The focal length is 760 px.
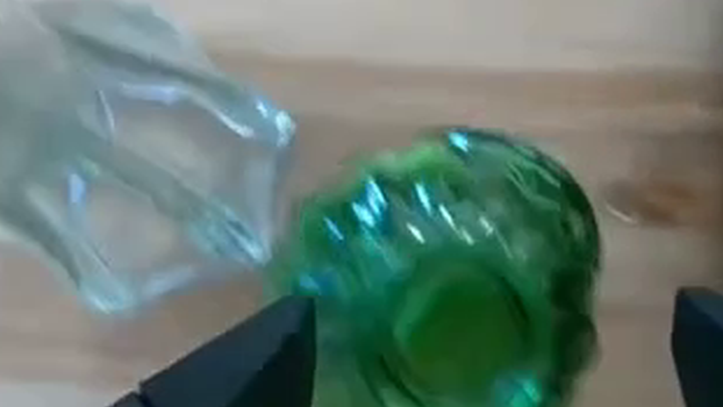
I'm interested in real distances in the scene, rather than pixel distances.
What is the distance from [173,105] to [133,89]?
1.0cm

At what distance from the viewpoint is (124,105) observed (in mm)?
184

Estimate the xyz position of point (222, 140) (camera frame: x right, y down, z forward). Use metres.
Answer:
(-0.033, -0.015, 0.183)

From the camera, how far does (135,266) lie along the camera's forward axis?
18.2cm

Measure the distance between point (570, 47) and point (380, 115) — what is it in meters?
0.05

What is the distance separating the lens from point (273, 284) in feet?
0.59

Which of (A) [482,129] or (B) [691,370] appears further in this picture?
(A) [482,129]

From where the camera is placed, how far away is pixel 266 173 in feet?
0.60

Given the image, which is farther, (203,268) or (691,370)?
(203,268)

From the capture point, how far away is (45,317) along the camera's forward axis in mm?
182

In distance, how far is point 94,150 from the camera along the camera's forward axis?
0.18 meters

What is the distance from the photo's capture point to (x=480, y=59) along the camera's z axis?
0.18m

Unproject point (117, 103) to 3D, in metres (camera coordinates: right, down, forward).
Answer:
(-0.057, -0.024, 0.184)

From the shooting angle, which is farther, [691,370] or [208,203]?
[208,203]

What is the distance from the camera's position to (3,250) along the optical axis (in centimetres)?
18.3

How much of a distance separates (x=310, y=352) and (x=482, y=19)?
0.11 m

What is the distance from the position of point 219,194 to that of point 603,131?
3.72 inches

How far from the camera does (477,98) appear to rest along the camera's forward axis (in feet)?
0.60

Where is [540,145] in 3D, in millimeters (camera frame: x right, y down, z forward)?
(44, -14, 182)

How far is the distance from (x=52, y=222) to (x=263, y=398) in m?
0.12

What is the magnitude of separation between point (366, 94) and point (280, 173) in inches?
1.10
